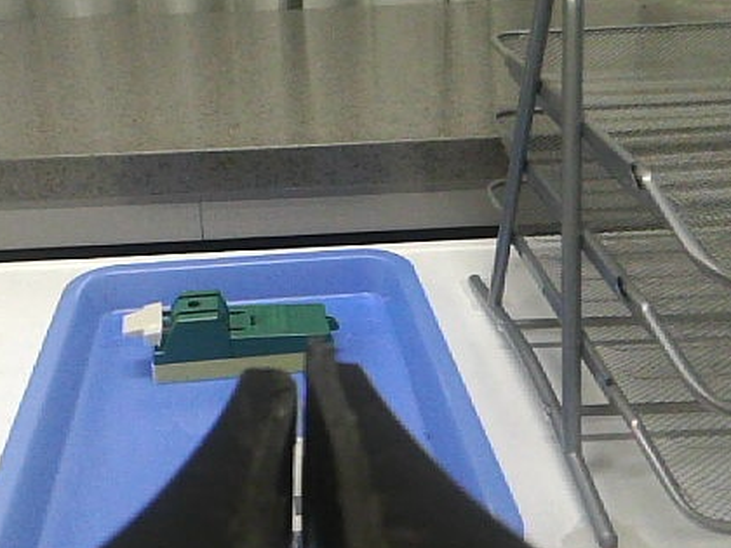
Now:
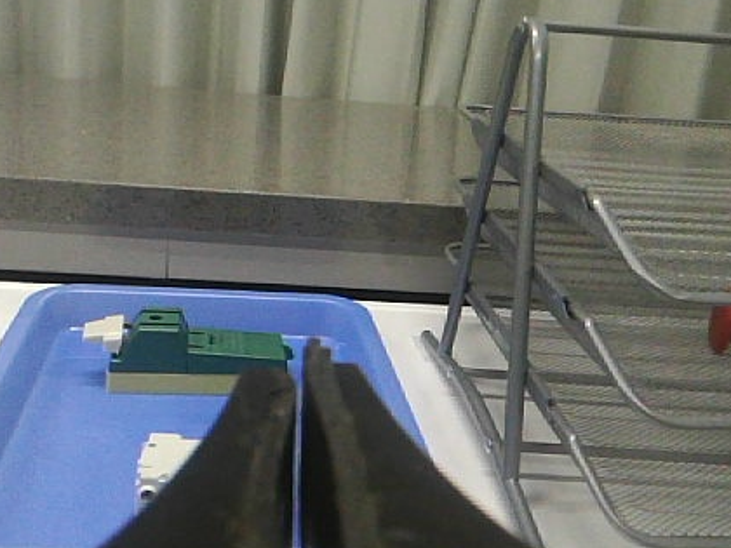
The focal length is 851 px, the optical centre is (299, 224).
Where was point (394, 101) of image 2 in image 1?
[422, 0]
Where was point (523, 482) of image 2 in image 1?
[586, 448]
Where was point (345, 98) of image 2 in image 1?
[370, 3]
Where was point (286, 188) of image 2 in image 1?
[315, 136]
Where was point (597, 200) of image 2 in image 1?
[647, 175]
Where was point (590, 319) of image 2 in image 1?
[647, 300]
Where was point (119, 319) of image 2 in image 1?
[157, 308]
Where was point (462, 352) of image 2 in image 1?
[513, 295]
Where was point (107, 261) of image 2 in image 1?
[141, 229]
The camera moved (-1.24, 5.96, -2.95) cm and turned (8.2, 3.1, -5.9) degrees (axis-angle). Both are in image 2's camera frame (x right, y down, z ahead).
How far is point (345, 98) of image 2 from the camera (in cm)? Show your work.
Same point in image 1: (370, 3)
Lens distortion: small
Corrected for the turn = (370, 3) rotated by (-8.2, -3.1, 5.9) degrees = (338, 135)
Shift in y = 135 - 98 = 37 px
Pixels from centre = 135 - 224 = -89 px
Depth = (focal length * move down - pixels from centre * move ahead) / shift = (851 * 5.96 - (-89) * (-2.95)) / 37 = (5071.96 - 262.55) / 37 = 4809.41 / 37 = 130.0 cm
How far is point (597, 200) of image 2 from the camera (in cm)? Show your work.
Same point in image 1: (647, 175)
Lens distortion: small
Corrected for the turn = (647, 175) rotated by (-8.2, -3.1, 5.9) degrees = (593, 330)
Shift in y = 330 - 200 = 130 px
Pixels from centre = 330 - 224 = 106 px
Depth = (focal length * move down - pixels from centre * move ahead) / shift = (851 * 5.96 - 106 * (-2.95)) / 130 = (5071.96 - (-312.7)) / 130 = 5384.66 / 130 = 41.4 cm
